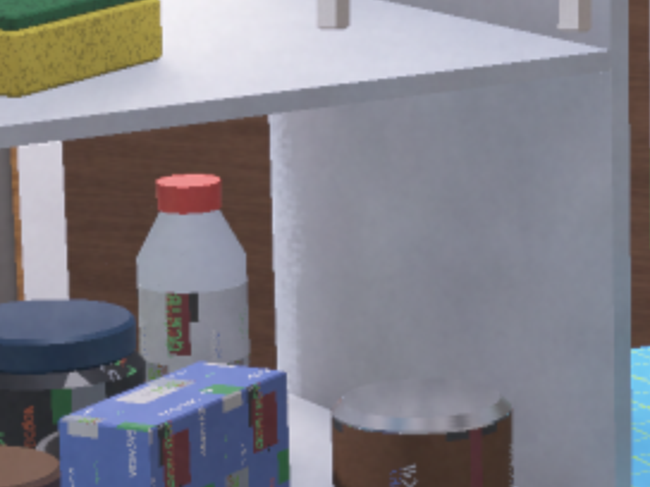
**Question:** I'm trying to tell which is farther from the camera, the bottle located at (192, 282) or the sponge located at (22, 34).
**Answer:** The bottle is deeper.

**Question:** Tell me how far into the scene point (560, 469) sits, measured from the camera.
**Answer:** Close to 1.64m.

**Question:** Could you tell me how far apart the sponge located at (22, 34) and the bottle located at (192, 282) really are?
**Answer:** I get 0.29m.

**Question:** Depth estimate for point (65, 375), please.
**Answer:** 1.53m or so.

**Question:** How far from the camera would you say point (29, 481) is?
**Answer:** I'd estimate 1.26m.

